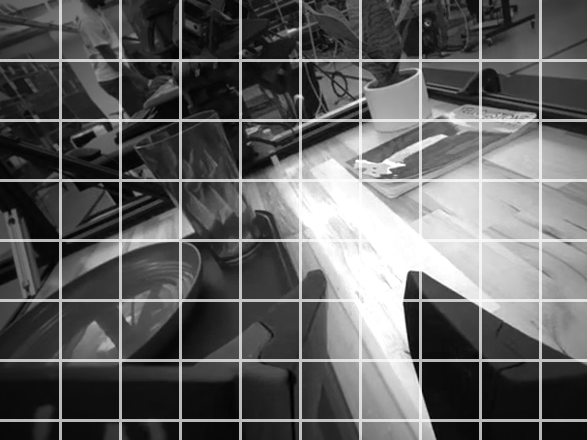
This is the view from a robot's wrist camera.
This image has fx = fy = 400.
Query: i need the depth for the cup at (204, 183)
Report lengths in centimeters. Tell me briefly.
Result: Roughly 40.3 cm from the viewpoint.
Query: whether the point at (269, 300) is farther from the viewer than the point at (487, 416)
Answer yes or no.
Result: yes
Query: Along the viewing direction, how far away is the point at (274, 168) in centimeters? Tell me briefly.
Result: Its depth is about 70.8 cm.
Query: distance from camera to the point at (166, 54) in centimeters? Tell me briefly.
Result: 60.7 cm, roughly.
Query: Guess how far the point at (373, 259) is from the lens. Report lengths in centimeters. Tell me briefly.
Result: Its depth is about 36.7 cm.
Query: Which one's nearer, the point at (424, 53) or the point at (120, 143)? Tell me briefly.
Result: The point at (120, 143), I think.
